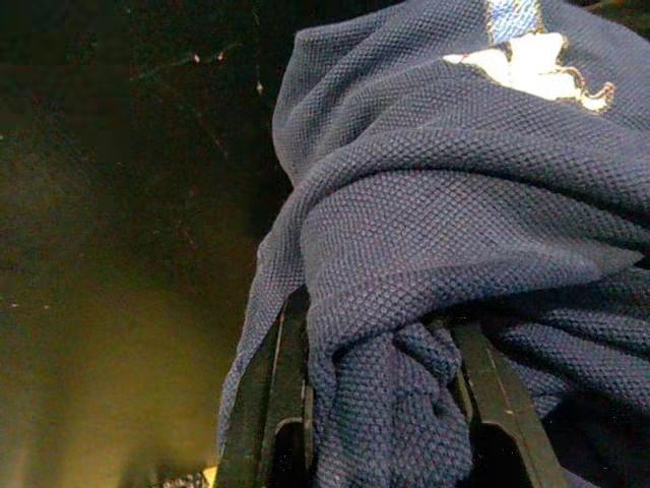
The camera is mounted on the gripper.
- deeper object, the point at [631, 84] vs the bumpy blue shirt at [457, 233]: The point at [631, 84].
- camera-nearest of the point at [414, 21] and the point at [168, 227]: The point at [414, 21].
- the point at [414, 21] / the bumpy blue shirt at [457, 233] distance: 2.2in.
- proximity winner the point at [512, 265] vs the point at [254, 112]: The point at [512, 265].
- camera range to the point at [626, 472]: 3.6in.
